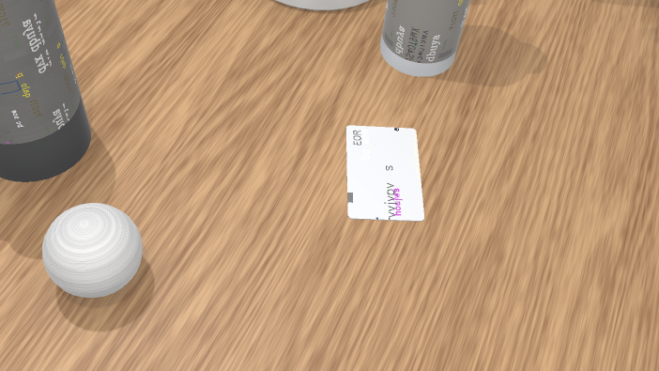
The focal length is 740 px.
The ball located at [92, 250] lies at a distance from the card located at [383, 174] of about 8.3 in.
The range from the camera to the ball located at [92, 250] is 16.6 in.
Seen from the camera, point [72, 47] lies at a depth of 23.3 in.
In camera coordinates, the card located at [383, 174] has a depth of 21.0 in.
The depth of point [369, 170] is 21.1 in.
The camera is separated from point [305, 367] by 17.4 in.
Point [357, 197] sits 20.5 in from the camera.
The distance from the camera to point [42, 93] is 18.1 in.
